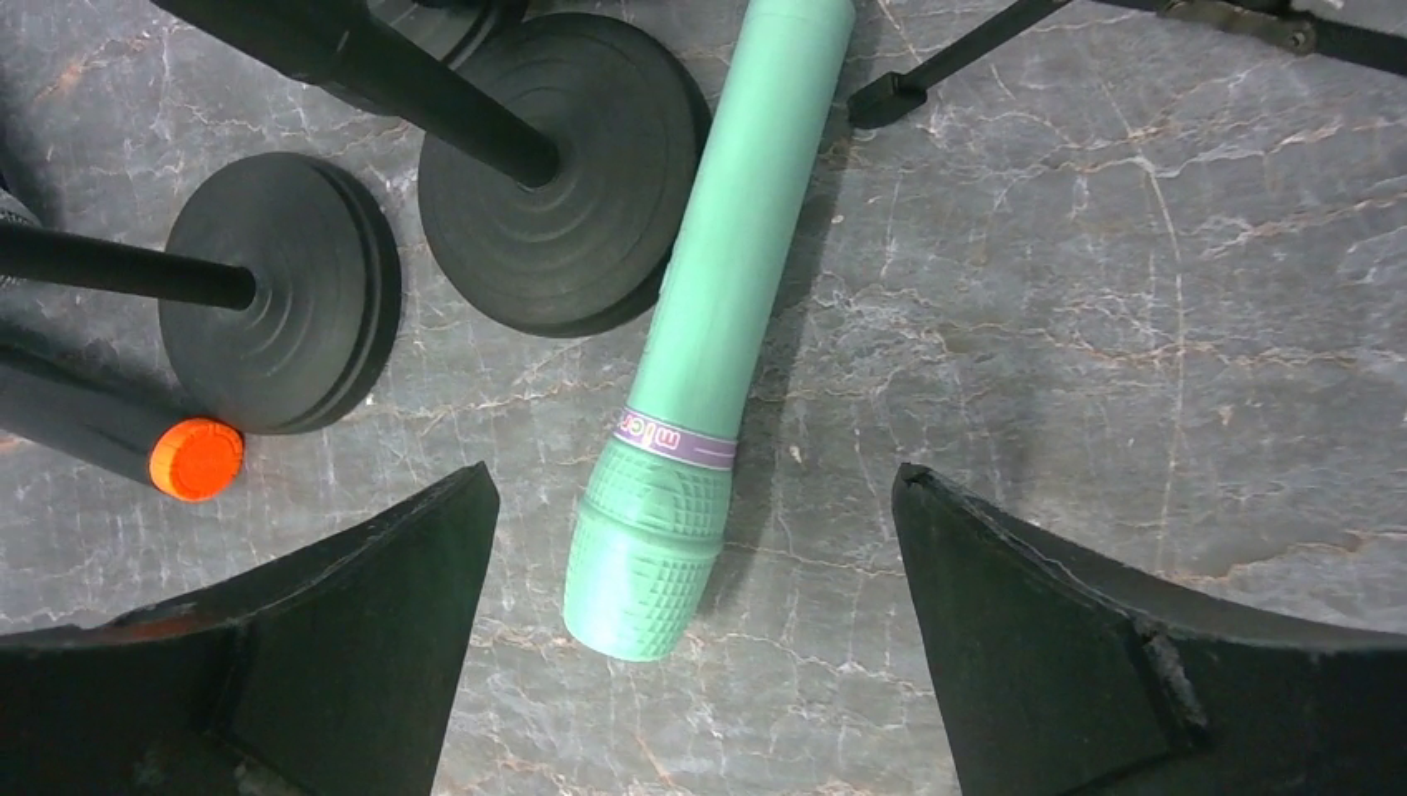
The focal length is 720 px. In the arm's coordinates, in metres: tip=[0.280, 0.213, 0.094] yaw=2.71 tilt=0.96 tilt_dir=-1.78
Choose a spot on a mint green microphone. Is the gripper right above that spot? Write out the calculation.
Mint green microphone: pixel (652, 513)
Where the gripper would land: (776, 461)
Error right in the image ≈ -0.026 m
Error up in the image ≈ -0.012 m
Image right, in the arm's axes = (cos(yaw), sin(yaw)) = (cos(2.71), sin(2.71)) = (-0.908, 0.418)
Image up, in the arm's axes = (-sin(yaw), cos(yaw)) = (-0.418, -0.908)
Move = error right × image right + error up × image up = -0.026 × (-0.908, 0.418) + (-0.012) × (-0.418, -0.908) = (0.029, 0.000) m
Target = tip + move = (0.280, 0.213) + (0.029, 0.000) = (0.309, 0.213) m
Length of the move = √(0.029² + 0.000²) = 0.029 m
Lined up (within 0.02 m)? 0.029 ≥ 0.02, so no
